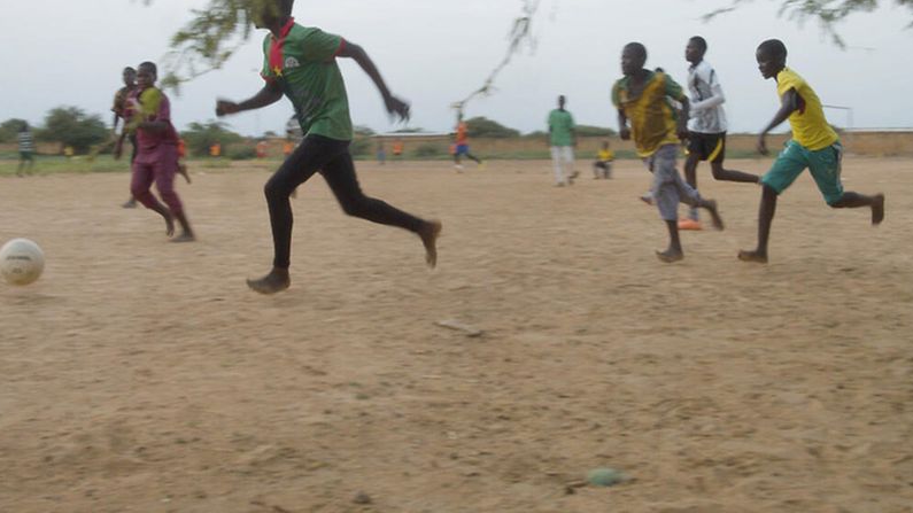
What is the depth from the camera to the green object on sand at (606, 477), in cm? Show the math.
Opposite edges: (586, 477), (626, 477)
True span across the line of sight: about 14.9 cm
Span in pixels = 626 - 586 = 40 px
Focal length: about 960 px
Depth = focal length * true span / span in pixels = 960 * 14.9 / 40 = 357.6 cm
